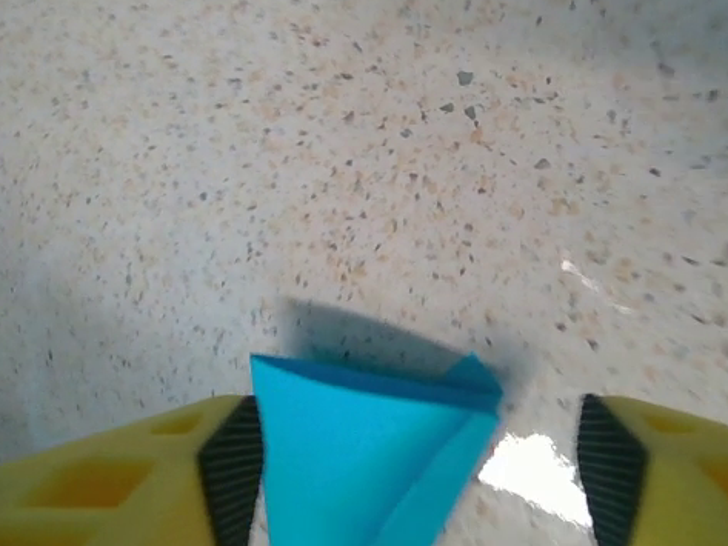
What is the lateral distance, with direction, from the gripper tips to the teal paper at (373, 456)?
left 0.5 in
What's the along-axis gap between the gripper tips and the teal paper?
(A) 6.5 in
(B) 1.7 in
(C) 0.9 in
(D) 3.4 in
(B)
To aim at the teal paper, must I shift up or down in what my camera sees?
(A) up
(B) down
(B)
